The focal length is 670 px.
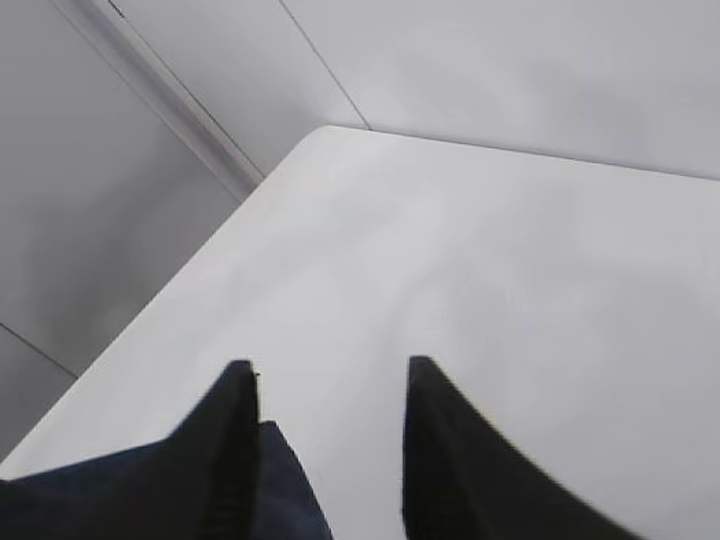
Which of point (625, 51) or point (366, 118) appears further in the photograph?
point (366, 118)

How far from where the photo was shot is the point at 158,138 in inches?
43.49

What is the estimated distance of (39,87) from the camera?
0.99 m

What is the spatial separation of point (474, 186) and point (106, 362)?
40.9 cm

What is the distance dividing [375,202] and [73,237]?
0.71m

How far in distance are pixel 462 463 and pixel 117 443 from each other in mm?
544

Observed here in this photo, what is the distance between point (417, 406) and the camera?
0.344 ft

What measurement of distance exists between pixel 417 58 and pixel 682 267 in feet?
0.83

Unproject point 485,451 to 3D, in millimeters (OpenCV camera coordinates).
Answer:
(16, 23, 88)

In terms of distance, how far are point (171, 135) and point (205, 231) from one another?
18.5cm

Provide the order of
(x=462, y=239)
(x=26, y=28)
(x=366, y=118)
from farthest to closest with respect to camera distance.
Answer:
(x=26, y=28)
(x=366, y=118)
(x=462, y=239)

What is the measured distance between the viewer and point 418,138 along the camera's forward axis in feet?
2.03

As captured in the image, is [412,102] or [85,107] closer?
[412,102]

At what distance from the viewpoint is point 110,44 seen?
3.353 feet

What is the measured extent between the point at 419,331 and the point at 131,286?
2.807 ft

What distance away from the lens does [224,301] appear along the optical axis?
62.4 centimetres

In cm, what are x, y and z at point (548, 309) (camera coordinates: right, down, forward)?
(11.2, 2.4, 40.6)

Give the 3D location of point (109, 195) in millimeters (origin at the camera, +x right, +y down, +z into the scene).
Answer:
(-415, -123, 1102)

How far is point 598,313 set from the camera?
38.5cm

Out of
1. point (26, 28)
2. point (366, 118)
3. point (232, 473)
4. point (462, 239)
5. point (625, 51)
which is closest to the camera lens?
point (232, 473)

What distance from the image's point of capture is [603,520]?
0.07 metres

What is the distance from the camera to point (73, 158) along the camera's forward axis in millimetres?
1054
